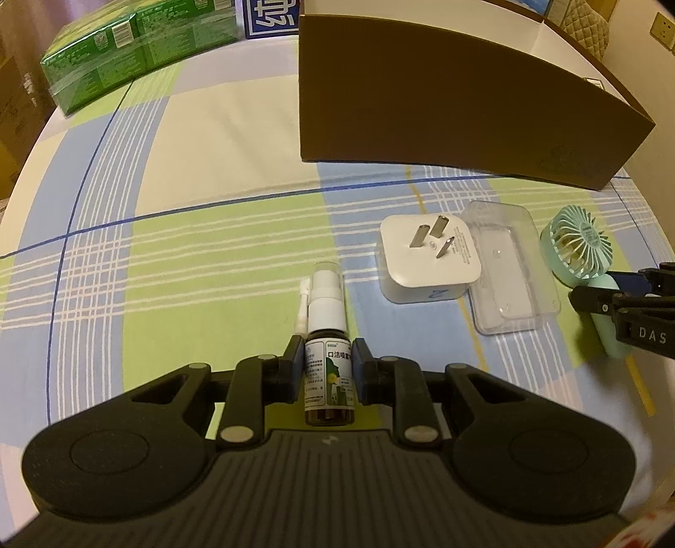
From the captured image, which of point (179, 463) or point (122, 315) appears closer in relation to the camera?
point (179, 463)

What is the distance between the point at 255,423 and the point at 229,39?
45.5cm

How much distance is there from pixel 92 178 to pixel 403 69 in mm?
274

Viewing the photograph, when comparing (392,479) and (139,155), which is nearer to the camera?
(392,479)

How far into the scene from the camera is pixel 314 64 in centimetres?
15.7

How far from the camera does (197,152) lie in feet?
0.772

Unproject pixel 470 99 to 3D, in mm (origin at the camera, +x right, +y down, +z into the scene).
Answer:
(95, -115, 177)

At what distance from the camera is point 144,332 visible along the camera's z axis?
0.549 feet

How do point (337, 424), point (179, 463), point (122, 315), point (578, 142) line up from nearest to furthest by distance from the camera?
point (179, 463), point (337, 424), point (122, 315), point (578, 142)

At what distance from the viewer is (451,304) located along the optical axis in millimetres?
187

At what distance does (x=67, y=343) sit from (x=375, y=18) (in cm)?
28.0

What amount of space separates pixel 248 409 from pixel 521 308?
0.191 metres

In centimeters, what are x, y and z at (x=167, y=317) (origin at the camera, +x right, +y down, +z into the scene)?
(-10.0, 3.0, 17.3)

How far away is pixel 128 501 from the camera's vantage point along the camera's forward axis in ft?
0.112

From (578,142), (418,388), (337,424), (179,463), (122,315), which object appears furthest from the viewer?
(578,142)

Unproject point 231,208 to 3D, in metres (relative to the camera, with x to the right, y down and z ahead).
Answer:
(-0.069, -0.042, 0.212)

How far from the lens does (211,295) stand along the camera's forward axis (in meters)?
0.182

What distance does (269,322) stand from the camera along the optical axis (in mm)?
177

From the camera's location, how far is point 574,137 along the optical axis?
7.58 inches

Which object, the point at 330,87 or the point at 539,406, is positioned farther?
the point at 330,87

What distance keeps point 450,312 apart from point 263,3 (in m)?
0.425

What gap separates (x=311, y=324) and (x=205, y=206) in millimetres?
123

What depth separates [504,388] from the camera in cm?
7.4
